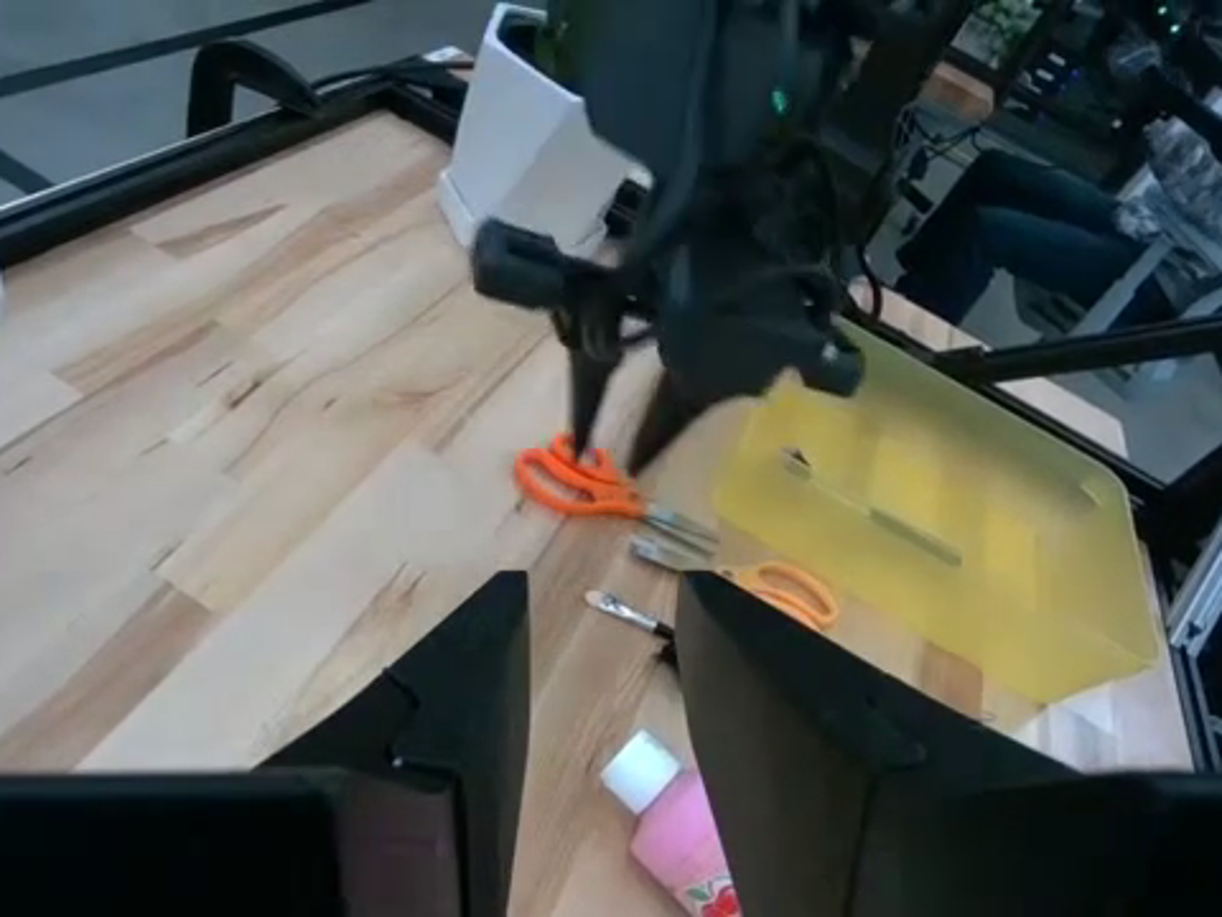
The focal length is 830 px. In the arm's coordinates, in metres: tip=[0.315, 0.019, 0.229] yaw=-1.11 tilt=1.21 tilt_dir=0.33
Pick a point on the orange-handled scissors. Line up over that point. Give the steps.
Orange-handled scissors: pixel (581, 487)
Going straight down, the gripper lands: below the picture
Offset right in the picture ~ 0.091 m
Offset up in the picture ~ 0.275 m
Picture right, in the arm's axes = (cos(yaw), sin(yaw)) = (cos(-1.11), sin(-1.11)) = (0.445, -0.896)
Picture up, in the arm's axes = (-sin(yaw), cos(yaw)) = (0.896, 0.445)
Move = offset right * picture right + offset up * picture up = 0.091 * (0.445, -0.896) + 0.275 * (0.896, 0.445) = (0.287, 0.041) m
Target = tip + move = (0.315, 0.019) + (0.287, 0.041) = (0.602, 0.060) m
Distance to move = sqrt(0.287**2 + 0.041**2) = 0.290 m
Lined up before moving (within 0.02 m)? 0.290 >= 0.02, so no
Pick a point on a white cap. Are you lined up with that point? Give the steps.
White cap: pixel (645, 765)
Going straight down, the gripper lands: below the picture
Offset right in the picture ~ 0.104 m
Offset up in the picture ~ 0.098 m
Picture right, in the arm's axes = (cos(yaw), sin(yaw)) = (cos(-1.11), sin(-1.11)) = (0.445, -0.896)
Picture up, in the arm's axes = (-sin(yaw), cos(yaw)) = (0.896, 0.445)
Move = offset right * picture right + offset up * picture up = 0.104 * (0.445, -0.896) + 0.098 * (0.896, 0.445) = (0.134, -0.050) m
Target = tip + move = (0.315, 0.019) + (0.134, -0.050) = (0.449, -0.031) m
Distance to move = sqrt(0.134**2 + (-0.050)**2) = 0.143 m
Lined up (within 0.02 m)? 0.143 >= 0.02, so no
